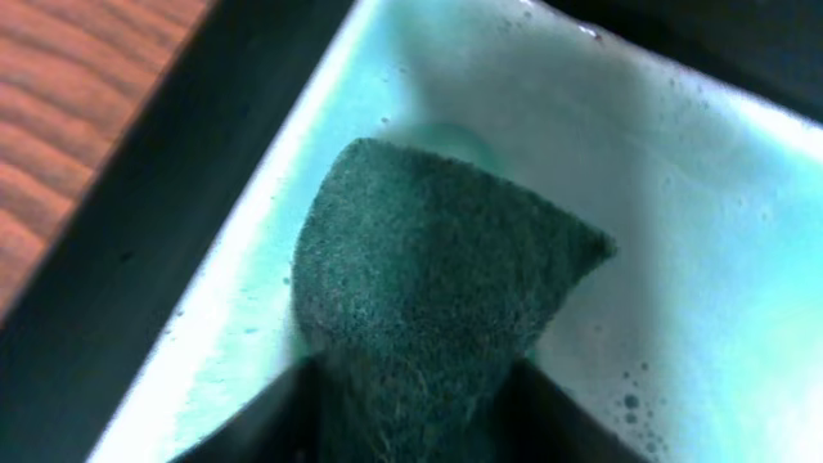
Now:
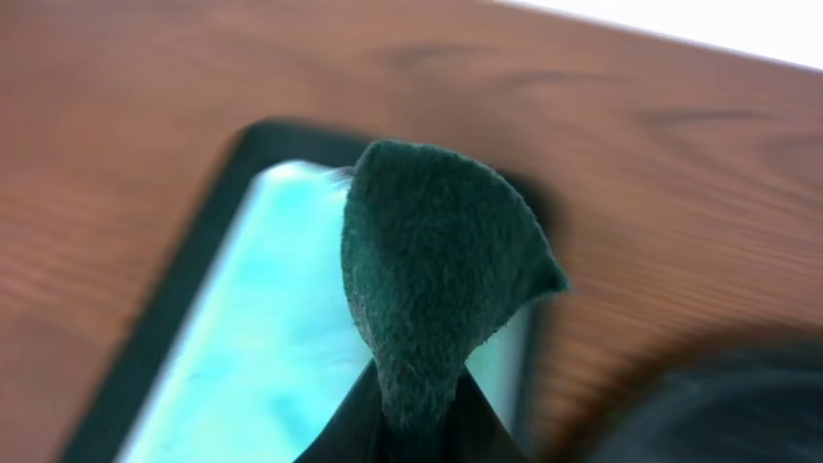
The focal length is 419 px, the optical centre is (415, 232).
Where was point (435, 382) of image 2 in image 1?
on the gripper
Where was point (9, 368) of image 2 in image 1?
out of view
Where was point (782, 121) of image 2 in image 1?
out of view
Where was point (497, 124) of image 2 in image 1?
out of view
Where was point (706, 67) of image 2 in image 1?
out of view
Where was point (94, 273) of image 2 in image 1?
[9, 123]
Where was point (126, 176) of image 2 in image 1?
out of view
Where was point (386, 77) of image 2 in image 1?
out of view
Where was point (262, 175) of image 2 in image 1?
out of view
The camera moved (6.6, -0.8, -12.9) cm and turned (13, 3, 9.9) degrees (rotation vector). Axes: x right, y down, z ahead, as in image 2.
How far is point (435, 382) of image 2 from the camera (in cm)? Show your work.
In image 1: it moves with the camera, so can't triangulate
Depth by eye: about 6.9 cm
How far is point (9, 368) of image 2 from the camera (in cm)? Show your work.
In image 1: out of view, so can't triangulate
Depth by eye: about 21.5 cm
